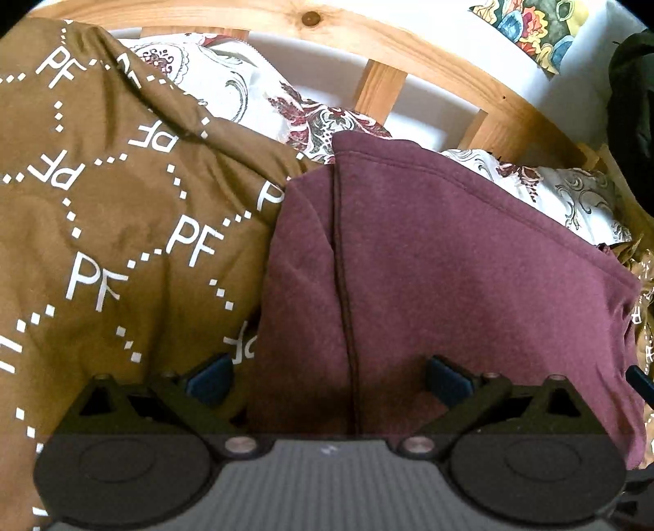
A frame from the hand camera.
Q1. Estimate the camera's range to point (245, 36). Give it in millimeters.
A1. Approximately 226 millimeters

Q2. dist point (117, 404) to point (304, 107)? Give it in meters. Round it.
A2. Approximately 0.31 meters

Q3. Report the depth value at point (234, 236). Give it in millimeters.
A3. Approximately 178 millimeters

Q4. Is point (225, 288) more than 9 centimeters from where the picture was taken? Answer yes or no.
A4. Yes

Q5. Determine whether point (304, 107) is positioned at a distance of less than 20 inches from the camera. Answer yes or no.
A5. Yes

